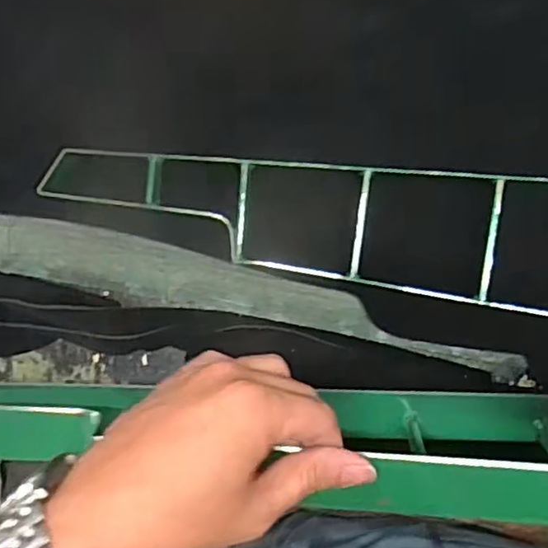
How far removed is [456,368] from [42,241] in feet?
1.125

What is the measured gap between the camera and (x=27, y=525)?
265mm

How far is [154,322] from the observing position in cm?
52.7

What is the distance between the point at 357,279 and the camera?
0.457 meters

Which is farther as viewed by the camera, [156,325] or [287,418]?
[156,325]

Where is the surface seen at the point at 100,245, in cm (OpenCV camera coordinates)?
(-13.4, -2.1, 51.7)

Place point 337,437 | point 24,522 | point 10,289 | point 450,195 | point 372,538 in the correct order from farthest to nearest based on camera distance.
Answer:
point 10,289, point 450,195, point 372,538, point 337,437, point 24,522

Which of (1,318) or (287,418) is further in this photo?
(1,318)

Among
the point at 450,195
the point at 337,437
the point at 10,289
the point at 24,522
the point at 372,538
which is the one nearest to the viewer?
the point at 24,522

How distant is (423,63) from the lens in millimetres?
494

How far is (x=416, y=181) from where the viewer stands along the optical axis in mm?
457

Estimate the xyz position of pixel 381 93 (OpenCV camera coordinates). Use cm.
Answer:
(8.4, -13.8, 48.9)

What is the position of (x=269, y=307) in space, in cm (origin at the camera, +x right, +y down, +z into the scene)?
(-0.2, 2.7, 49.6)

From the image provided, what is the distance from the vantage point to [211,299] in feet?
1.629

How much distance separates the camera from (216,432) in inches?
10.40

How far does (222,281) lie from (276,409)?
0.232 metres

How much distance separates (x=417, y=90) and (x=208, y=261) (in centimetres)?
21.1

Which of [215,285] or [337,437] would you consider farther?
[215,285]

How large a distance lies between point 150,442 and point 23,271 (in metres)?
0.300

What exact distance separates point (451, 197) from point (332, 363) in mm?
156

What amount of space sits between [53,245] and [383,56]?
0.294 meters

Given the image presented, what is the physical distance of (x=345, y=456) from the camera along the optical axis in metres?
0.299

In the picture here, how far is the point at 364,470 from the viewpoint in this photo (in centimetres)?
30.0
